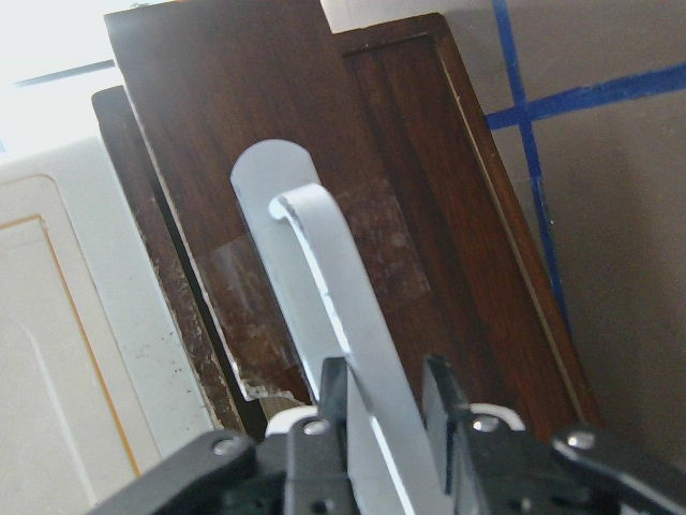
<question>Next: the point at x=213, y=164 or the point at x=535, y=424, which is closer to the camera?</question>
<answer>the point at x=213, y=164</answer>
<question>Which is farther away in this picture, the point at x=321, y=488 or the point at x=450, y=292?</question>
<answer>the point at x=450, y=292</answer>
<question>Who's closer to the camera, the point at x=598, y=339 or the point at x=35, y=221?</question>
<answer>the point at x=35, y=221</answer>
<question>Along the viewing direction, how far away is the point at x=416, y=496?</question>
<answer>0.140 meters</answer>
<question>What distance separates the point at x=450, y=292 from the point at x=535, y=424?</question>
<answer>0.090 meters</answer>
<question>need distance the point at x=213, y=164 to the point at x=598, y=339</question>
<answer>0.227 meters</answer>
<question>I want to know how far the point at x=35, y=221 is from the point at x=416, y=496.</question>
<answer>0.210 meters</answer>
